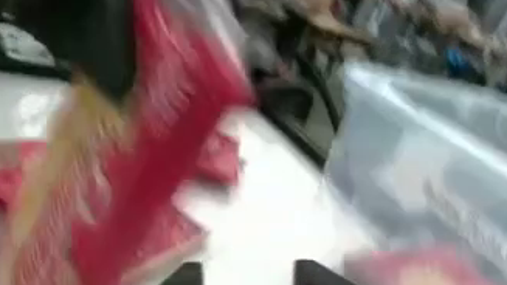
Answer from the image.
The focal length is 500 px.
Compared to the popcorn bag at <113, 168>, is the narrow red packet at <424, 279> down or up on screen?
Down
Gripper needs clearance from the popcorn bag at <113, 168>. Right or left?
Right
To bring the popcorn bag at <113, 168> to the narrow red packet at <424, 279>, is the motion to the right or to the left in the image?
Right
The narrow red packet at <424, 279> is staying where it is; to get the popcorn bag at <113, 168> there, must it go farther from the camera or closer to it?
Farther
